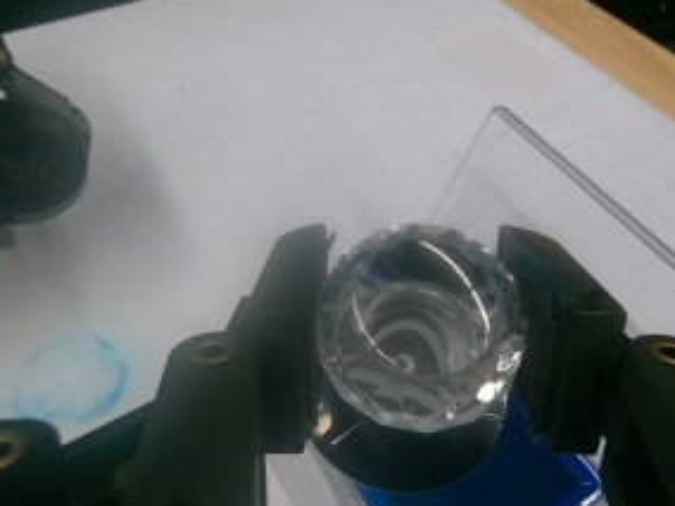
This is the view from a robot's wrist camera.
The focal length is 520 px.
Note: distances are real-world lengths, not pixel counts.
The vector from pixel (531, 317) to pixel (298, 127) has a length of 271 millimetres.
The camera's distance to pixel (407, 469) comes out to 93 millimetres.
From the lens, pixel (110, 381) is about 238 millimetres away.
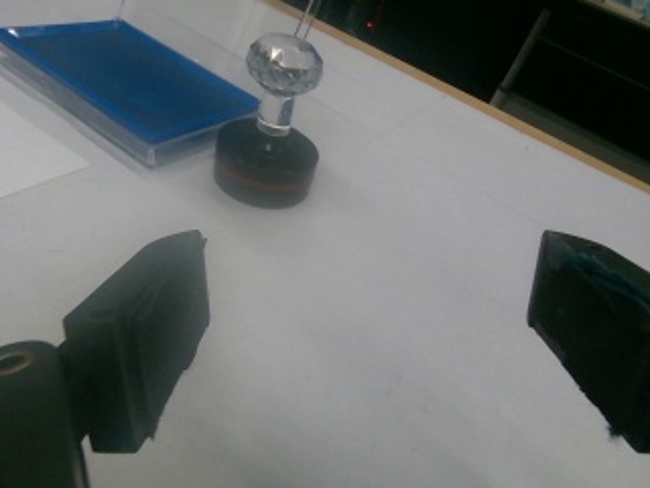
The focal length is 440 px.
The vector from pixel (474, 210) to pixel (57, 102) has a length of 249 millimetres.
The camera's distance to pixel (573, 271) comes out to 83 millimetres.
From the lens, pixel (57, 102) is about 241 millimetres away.
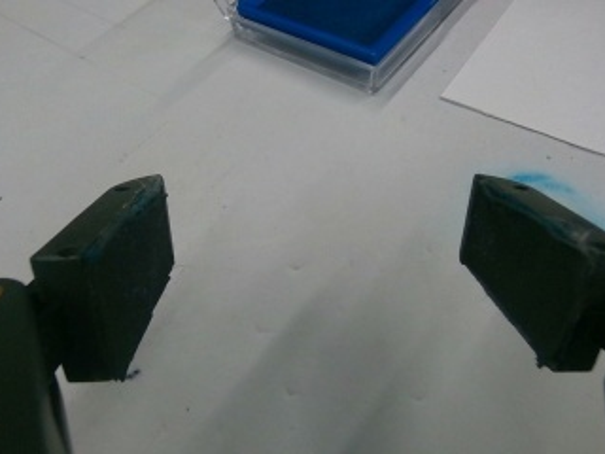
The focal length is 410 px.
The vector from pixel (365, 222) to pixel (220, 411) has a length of 78 millimetres.
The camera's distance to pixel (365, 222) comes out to 147 millimetres.
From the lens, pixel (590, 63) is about 172 millimetres away.
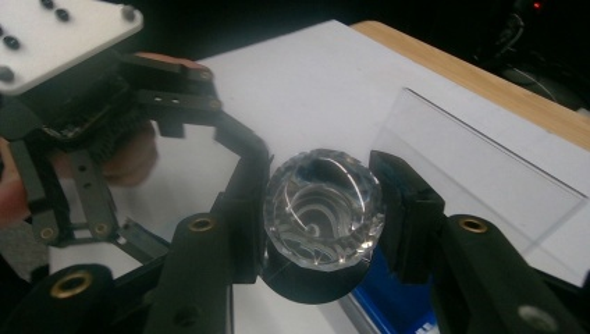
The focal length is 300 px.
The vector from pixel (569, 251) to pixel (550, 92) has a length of 1781 millimetres.
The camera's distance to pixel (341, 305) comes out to 217 millimetres.
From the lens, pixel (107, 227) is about 134 millimetres away.
